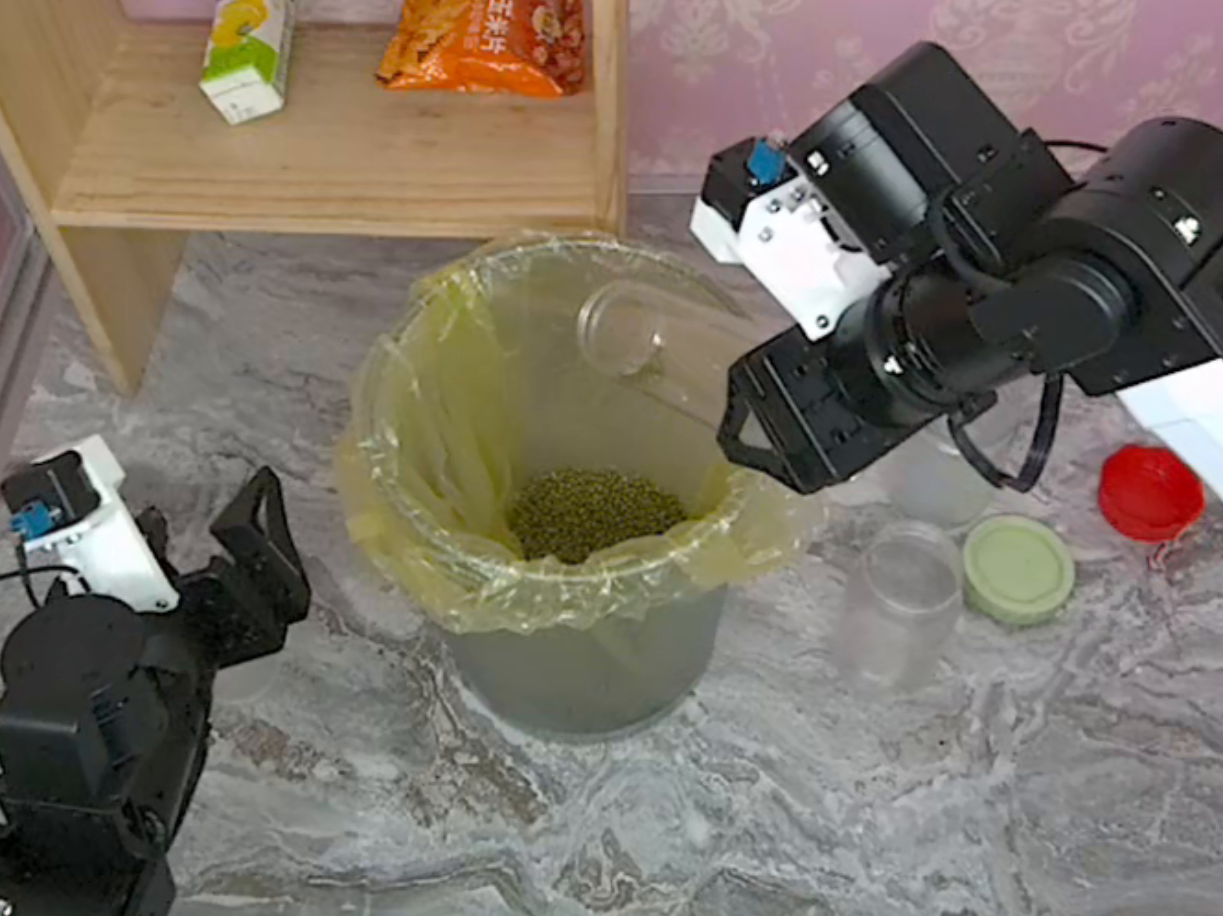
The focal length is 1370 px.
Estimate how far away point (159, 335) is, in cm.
112.9
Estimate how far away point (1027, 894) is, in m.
0.85
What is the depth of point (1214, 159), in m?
0.44
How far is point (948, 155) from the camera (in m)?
0.48
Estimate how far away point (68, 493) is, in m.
0.63
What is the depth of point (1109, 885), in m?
0.85
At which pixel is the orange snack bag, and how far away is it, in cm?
(453, 34), 97.0 cm
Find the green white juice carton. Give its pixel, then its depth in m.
(247, 67), 0.943 m
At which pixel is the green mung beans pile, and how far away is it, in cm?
(569, 515), 97.5 cm
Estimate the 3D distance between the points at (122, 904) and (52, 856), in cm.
5.3
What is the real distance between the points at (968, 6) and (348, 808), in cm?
76.9
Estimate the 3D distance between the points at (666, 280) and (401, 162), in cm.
24.0
